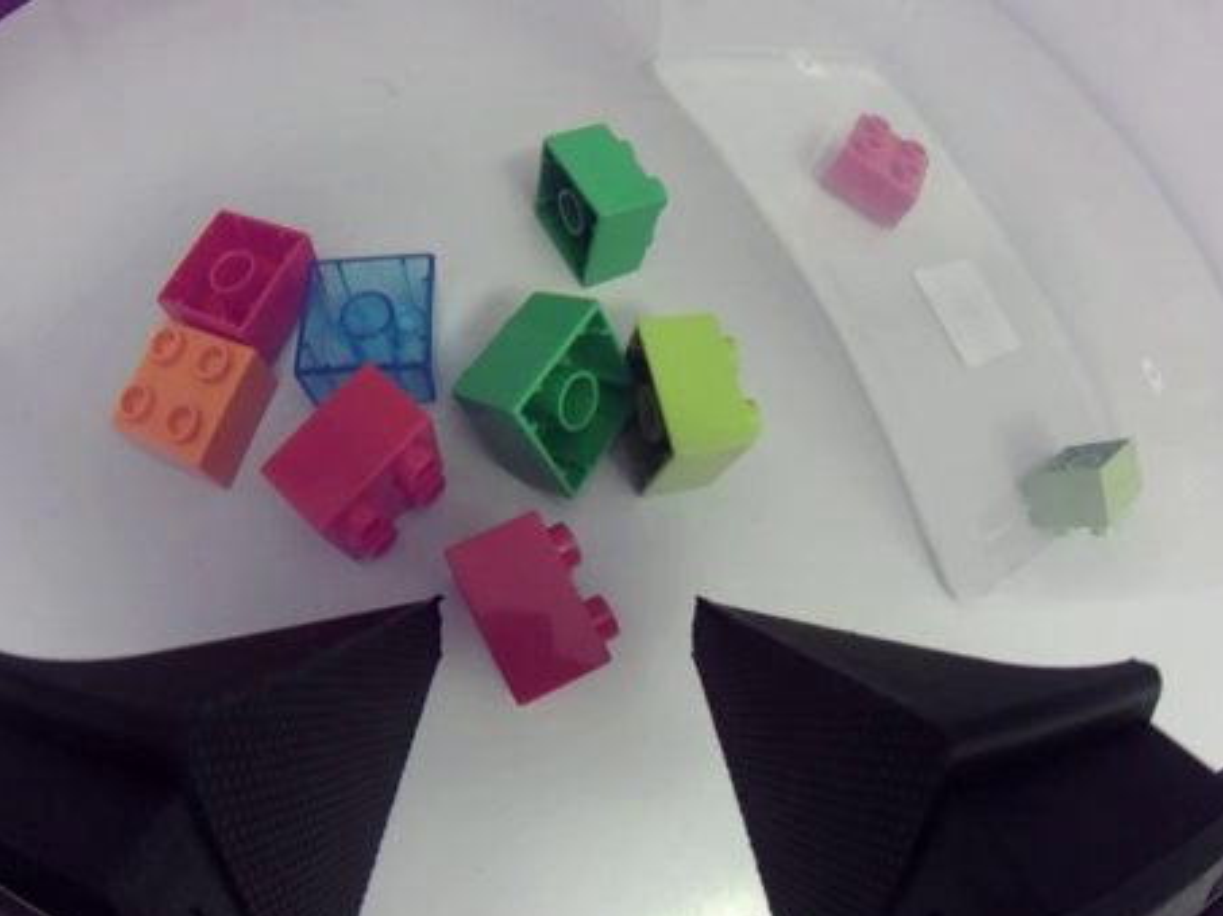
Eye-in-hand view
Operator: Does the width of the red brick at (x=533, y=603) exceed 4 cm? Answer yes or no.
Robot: no
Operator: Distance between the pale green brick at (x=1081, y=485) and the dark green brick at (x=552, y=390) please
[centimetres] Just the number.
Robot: 16.4
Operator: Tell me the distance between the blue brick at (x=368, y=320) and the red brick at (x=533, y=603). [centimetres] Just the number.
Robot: 7.5
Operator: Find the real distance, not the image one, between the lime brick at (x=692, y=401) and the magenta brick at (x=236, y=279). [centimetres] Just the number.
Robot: 11.9
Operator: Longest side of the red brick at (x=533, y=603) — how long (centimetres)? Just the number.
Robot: 3.2
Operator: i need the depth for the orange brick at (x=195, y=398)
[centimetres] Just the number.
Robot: 12.5
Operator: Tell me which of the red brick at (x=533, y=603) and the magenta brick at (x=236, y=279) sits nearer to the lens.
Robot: red brick
